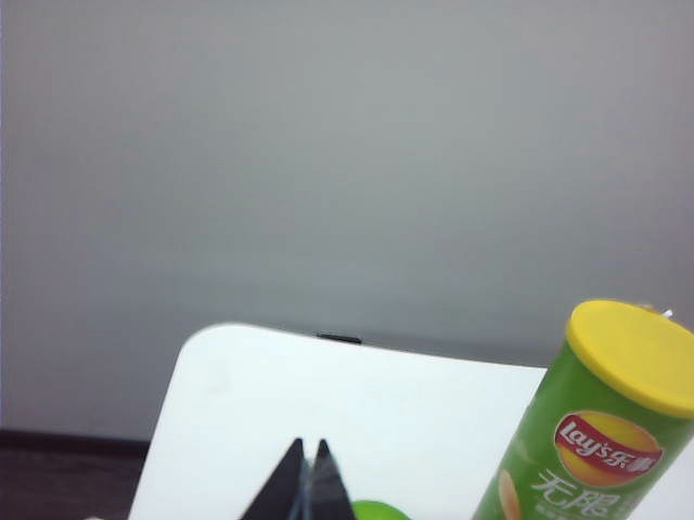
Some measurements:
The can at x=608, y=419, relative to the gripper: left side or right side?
Right.

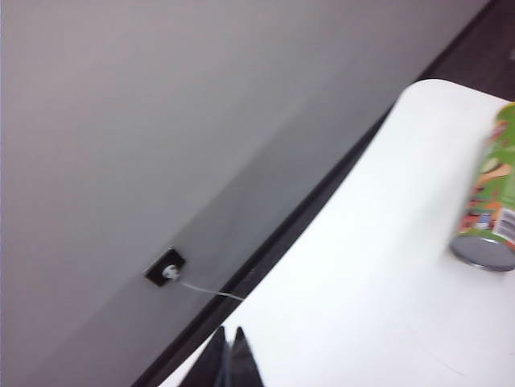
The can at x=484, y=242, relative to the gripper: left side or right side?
Right.

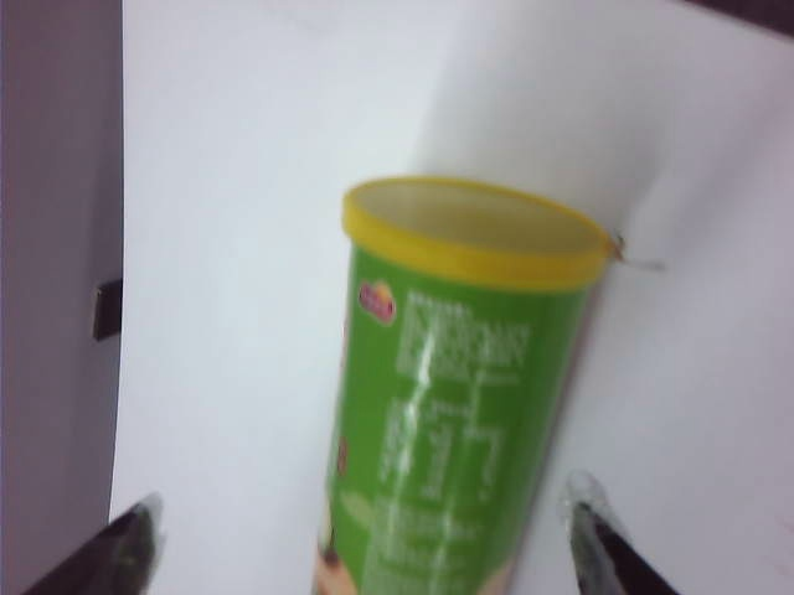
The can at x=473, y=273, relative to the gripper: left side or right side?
Right.

